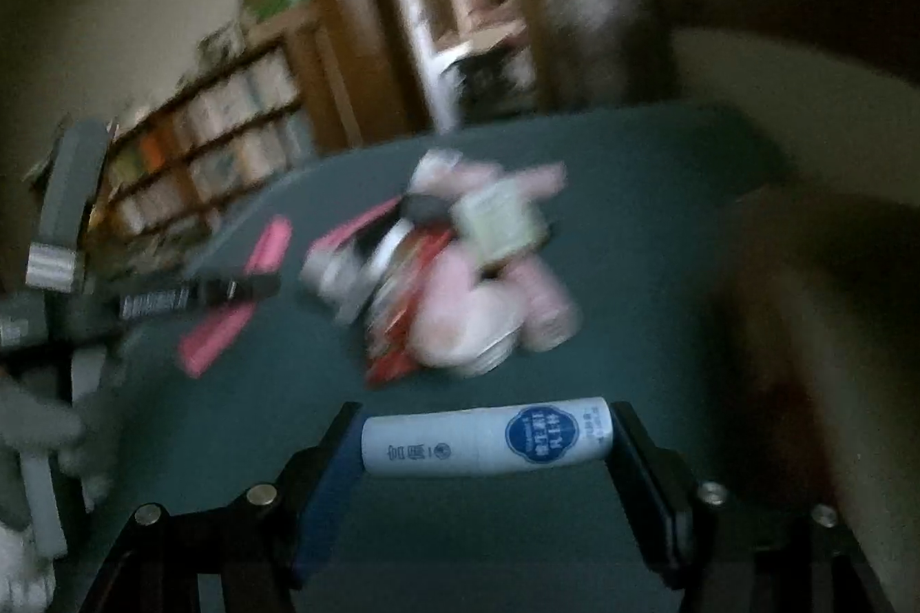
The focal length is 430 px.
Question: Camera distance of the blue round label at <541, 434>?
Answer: about 4.2 inches

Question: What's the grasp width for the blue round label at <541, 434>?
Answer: about 0.6 inches

